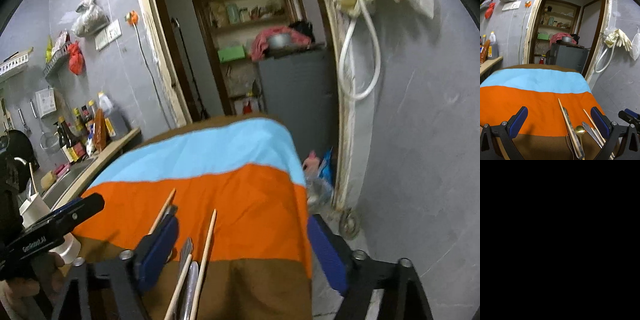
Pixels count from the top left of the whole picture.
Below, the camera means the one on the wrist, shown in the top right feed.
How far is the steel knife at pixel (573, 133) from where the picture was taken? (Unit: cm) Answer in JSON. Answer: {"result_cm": 14.5}
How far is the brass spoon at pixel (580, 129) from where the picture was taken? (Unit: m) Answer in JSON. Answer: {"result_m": 0.155}
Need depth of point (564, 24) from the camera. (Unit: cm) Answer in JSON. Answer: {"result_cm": 155.1}
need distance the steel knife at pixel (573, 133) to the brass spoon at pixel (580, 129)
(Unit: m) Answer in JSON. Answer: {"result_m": 0.021}
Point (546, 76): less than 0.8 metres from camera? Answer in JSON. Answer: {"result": true}
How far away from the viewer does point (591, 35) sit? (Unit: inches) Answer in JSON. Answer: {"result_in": 41.1}
